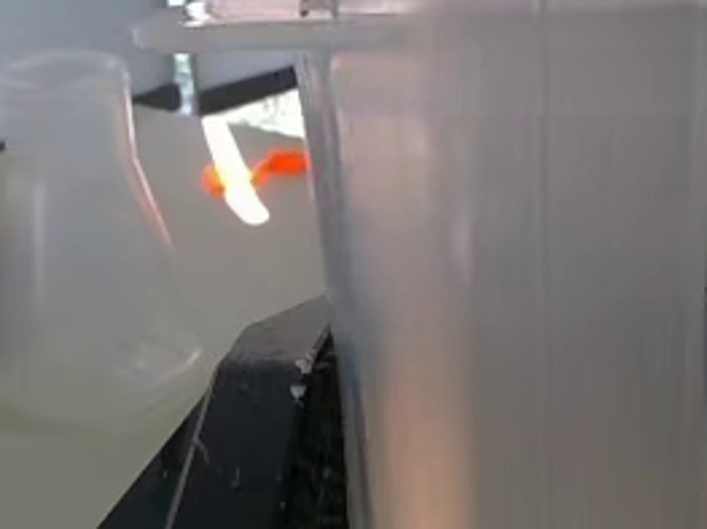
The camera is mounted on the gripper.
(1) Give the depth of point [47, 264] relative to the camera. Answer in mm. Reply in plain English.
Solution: Looks like 398 millimetres.
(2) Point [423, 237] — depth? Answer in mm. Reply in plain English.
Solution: That's 78 millimetres.
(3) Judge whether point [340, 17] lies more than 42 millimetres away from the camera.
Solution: yes
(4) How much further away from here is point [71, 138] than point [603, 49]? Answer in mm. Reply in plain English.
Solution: That's about 324 millimetres.
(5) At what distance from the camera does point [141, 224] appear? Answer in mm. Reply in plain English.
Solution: Close to 418 millimetres.
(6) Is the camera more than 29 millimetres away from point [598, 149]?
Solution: yes
